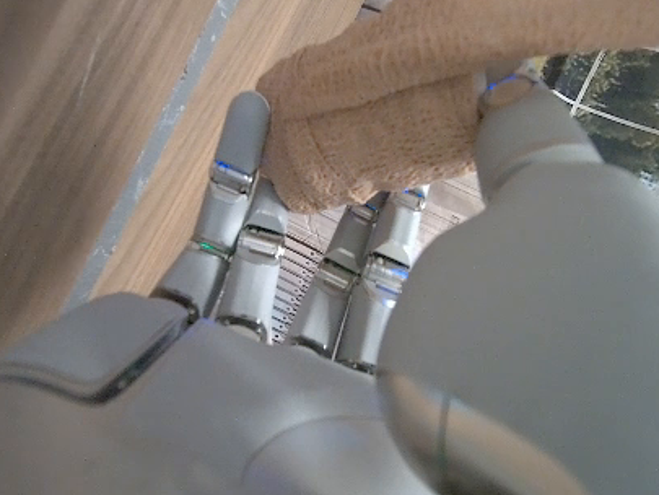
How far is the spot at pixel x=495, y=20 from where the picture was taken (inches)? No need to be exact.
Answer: Its depth is about 3 in.
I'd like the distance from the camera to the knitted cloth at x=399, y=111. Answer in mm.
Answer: Maybe 100 mm.
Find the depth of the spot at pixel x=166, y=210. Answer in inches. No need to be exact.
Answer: 11 in from the camera.
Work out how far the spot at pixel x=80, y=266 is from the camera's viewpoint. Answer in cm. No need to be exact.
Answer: Roughly 22 cm from the viewpoint.
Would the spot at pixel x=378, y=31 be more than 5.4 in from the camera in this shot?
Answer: No.
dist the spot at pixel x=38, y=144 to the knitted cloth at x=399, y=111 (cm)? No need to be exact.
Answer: It's about 16 cm.
